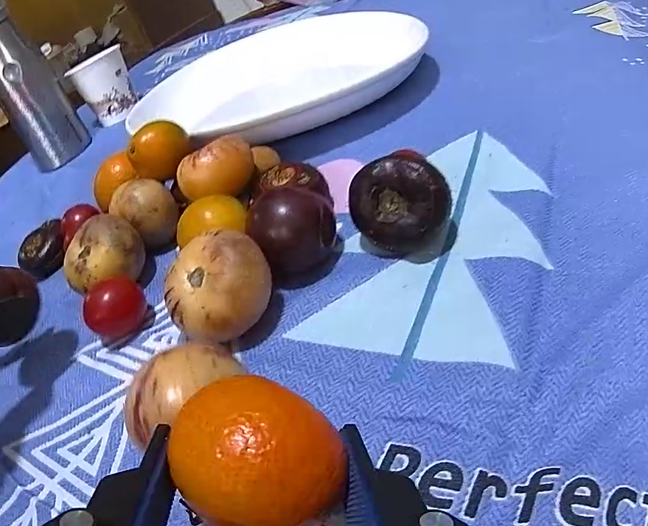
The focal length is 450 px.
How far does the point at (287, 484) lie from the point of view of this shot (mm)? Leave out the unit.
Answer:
86
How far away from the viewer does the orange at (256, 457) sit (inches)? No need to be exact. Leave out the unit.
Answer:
3
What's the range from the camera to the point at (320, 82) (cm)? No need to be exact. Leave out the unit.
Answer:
35
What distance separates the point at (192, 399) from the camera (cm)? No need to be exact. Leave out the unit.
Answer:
10
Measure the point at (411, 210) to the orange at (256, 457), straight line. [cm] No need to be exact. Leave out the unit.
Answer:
12
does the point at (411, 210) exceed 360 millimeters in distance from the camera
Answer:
No
